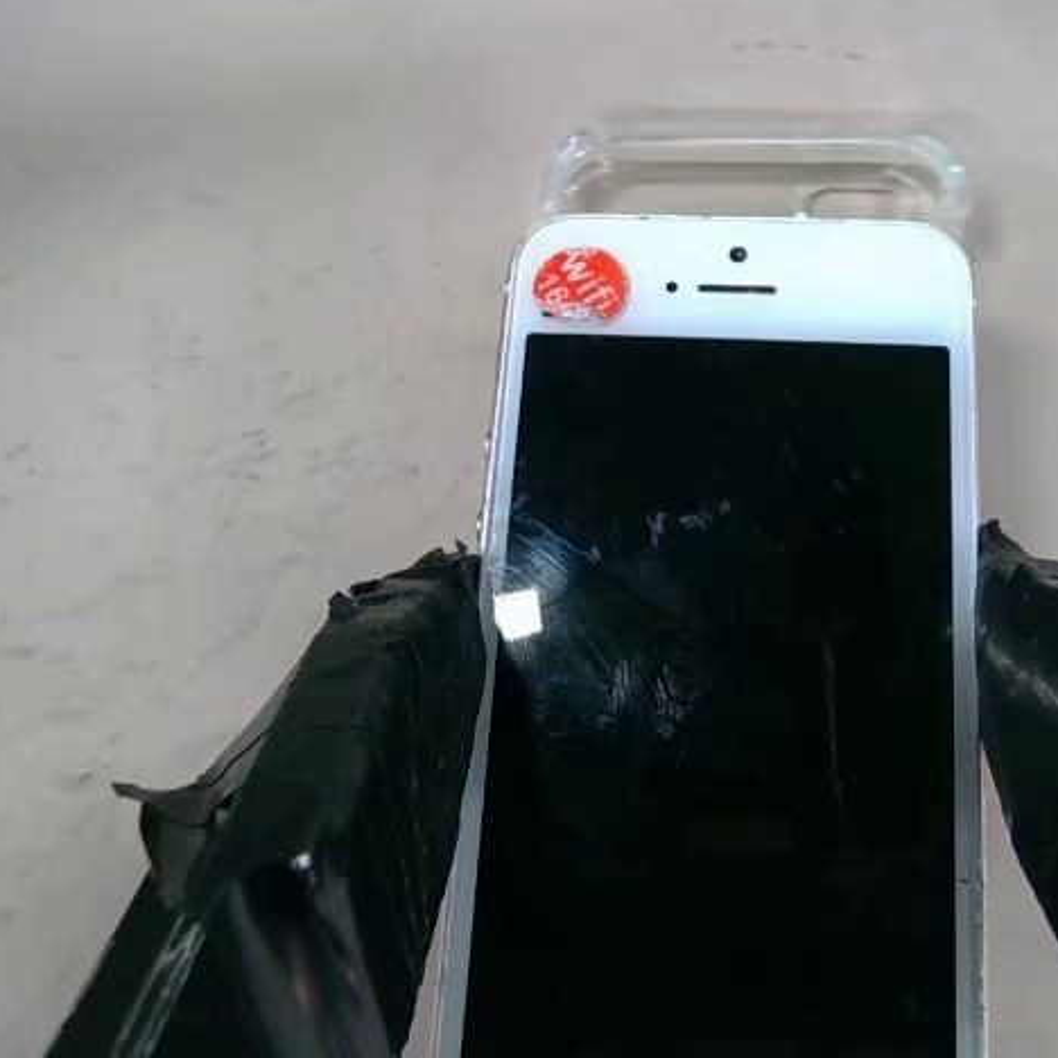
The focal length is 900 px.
Prompt: What width must the gripper clear to close on the round red sticker? In cm, please.
Response: 1.1cm.

